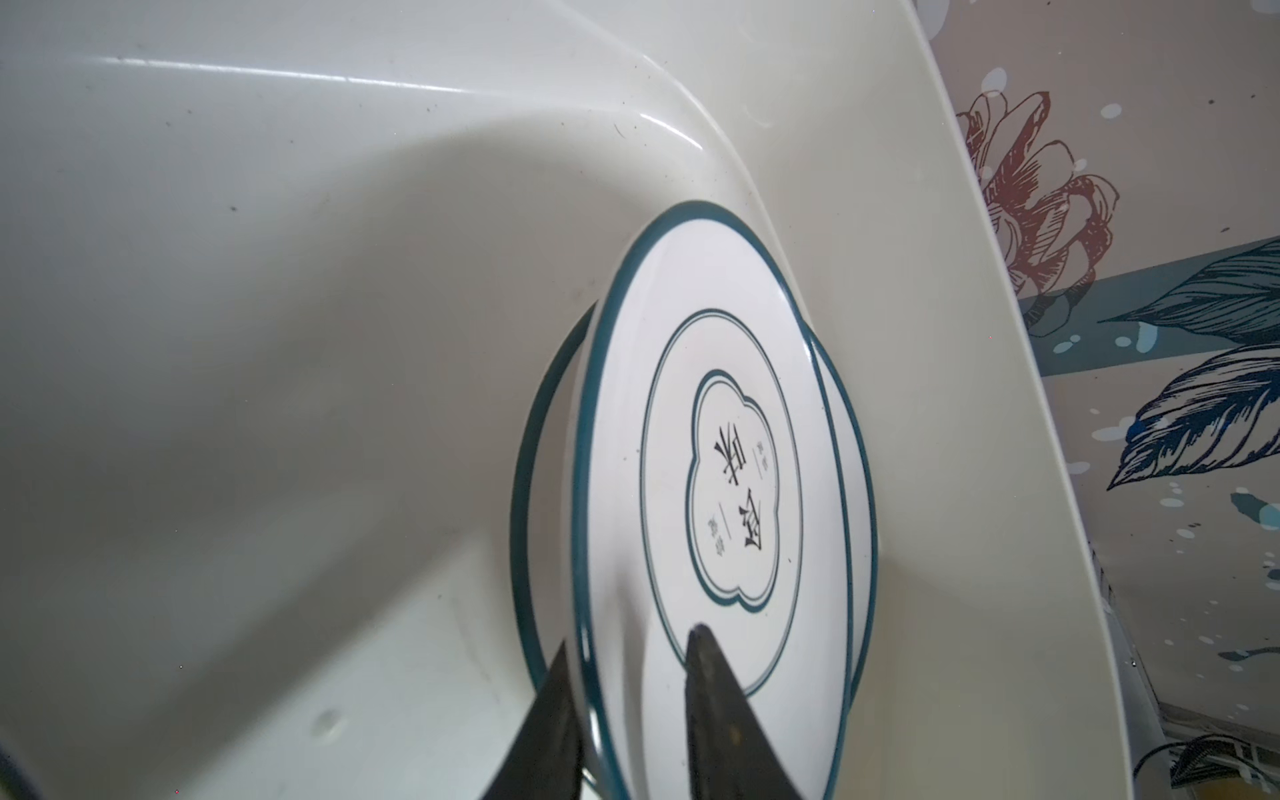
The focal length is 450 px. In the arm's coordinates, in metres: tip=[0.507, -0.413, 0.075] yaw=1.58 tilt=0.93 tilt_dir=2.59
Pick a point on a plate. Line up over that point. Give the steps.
Plate: pixel (709, 535)
Going straight down, the gripper lands at: (629, 649)
Gap right in the picture ≈ 0.043 m
Gap up in the picture ≈ 0.022 m
Picture right, in the arm's axes = (cos(yaw), sin(yaw)) = (cos(1.58), sin(1.58)) = (-0.009, 1.000)
Picture up, in the arm's axes = (-sin(yaw), cos(yaw)) = (-1.000, -0.009)
Move = gap right × picture right + gap up × picture up = 0.043 × (-0.009, 1.000) + 0.022 × (-1.000, -0.009) = (-0.022, 0.043) m
Target = tip + move = (0.507, -0.413) + (-0.022, 0.043) = (0.485, -0.370) m
Distance to move = √((-0.022)² + 0.043²) = 0.048 m
Lined up before the move (within 0.02 m)? 0.048 ≥ 0.02, so no
